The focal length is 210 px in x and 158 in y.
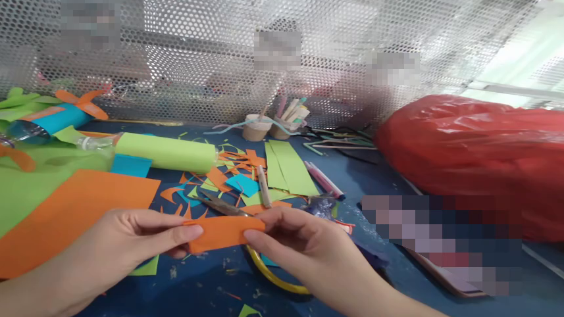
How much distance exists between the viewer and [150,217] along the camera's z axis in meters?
0.164

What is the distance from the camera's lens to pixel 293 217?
20.2 cm

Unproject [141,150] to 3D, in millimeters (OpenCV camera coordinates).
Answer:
(-220, -15, 285)

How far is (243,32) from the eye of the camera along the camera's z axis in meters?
1.683

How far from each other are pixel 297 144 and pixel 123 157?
0.423 meters

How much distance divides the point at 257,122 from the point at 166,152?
0.242 metres

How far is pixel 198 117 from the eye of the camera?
20.46 inches

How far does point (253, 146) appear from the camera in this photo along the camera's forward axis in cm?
50.5

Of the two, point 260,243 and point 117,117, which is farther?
point 117,117

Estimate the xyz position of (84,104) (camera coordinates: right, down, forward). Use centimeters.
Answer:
(-41.4, -14.9, 33.4)

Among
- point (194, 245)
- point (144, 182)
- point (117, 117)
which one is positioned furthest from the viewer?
point (117, 117)

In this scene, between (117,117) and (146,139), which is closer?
(146,139)

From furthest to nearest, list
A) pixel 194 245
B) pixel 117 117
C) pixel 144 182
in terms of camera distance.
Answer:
pixel 117 117
pixel 144 182
pixel 194 245

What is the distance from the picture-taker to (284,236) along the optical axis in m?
0.232

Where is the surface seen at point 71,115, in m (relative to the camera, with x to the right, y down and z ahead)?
(-0.409, -0.110, 0.306)

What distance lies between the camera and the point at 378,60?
1.636 meters

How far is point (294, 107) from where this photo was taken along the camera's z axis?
1.722ft

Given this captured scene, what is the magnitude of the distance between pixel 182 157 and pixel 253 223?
0.624 ft

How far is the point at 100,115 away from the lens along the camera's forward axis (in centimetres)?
35.9

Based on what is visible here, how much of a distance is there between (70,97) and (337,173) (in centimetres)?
60.2

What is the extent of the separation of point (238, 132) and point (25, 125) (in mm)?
440

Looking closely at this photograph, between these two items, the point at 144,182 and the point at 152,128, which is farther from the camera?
the point at 152,128

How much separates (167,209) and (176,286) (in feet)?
0.368
